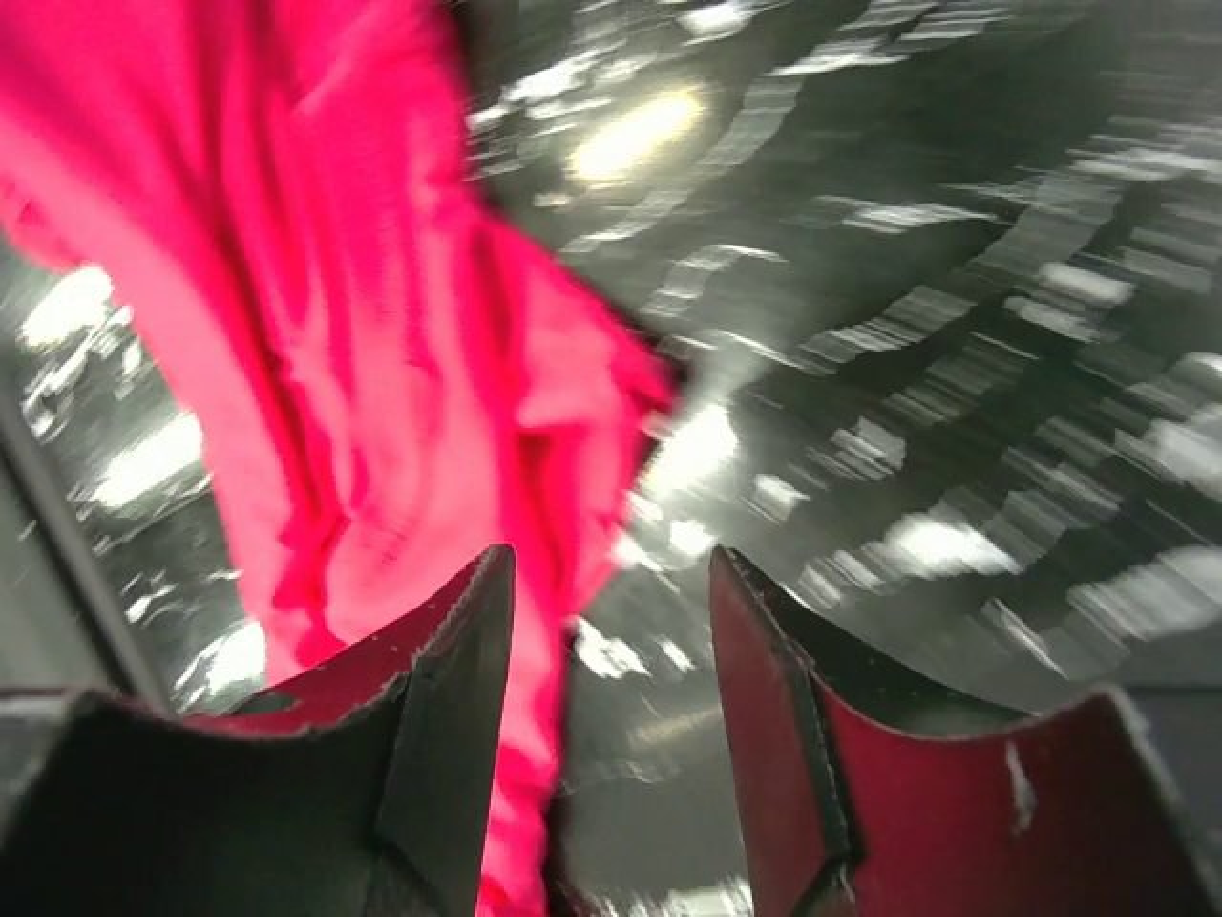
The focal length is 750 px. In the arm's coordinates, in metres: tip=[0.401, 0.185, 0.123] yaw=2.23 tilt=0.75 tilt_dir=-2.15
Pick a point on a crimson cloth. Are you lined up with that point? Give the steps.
Crimson cloth: pixel (413, 400)
Spot straight below the gripper: (709, 471)
Gap right in the picture ≈ -0.102 m
Gap up in the picture ≈ 0.023 m
Picture right, in the arm's axes = (cos(yaw), sin(yaw)) = (cos(2.23), sin(2.23)) = (-0.612, 0.790)
Picture up, in the arm's axes = (-sin(yaw), cos(yaw)) = (-0.790, -0.612)
Move = gap right * picture right + gap up * picture up = -0.102 * (-0.612, 0.790) + 0.023 * (-0.790, -0.612) = (0.044, -0.095) m
Goal = tip + move = (0.401, 0.185) + (0.044, -0.095) = (0.445, 0.090) m
Length of the move = sqrt(0.044^2 + (-0.095)^2) = 0.105 m
Lined up (within 0.02 m)? 0.105 >= 0.02, so no
